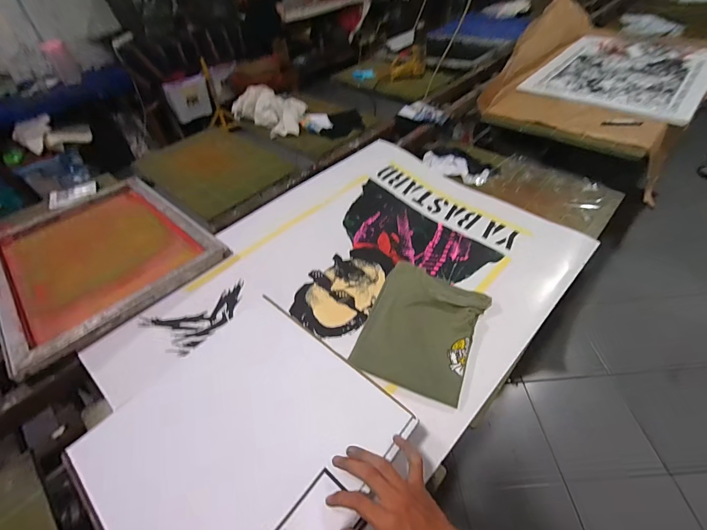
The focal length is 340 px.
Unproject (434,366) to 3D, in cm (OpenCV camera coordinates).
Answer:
(15.2, 19.2, 64.2)

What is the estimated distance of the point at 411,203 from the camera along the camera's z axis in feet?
3.39

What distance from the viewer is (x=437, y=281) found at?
780 mm

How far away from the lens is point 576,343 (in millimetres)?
1579

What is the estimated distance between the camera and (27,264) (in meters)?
0.90

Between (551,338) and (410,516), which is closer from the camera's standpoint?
(410,516)

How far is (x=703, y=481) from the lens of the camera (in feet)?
4.26

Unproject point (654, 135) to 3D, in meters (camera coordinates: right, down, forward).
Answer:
(1.088, -0.470, 1.228)

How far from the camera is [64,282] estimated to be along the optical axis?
85.4cm

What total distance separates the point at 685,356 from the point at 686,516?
684 millimetres

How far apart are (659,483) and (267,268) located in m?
1.61

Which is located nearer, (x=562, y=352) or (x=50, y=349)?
(x=50, y=349)

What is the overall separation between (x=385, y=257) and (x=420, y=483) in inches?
22.17

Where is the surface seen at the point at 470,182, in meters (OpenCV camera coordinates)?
(0.382, -0.269, 1.106)

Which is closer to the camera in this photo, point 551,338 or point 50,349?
point 50,349

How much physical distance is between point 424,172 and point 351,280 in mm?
508

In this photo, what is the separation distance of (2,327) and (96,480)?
50.2cm

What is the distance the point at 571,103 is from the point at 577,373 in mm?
1192

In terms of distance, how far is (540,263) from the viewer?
85.7 centimetres

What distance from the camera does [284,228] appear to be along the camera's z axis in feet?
3.15

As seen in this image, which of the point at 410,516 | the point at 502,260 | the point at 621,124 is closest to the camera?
the point at 410,516

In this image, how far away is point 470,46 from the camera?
1.88 metres

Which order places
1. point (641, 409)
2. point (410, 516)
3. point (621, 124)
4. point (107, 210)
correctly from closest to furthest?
point (410, 516)
point (107, 210)
point (621, 124)
point (641, 409)
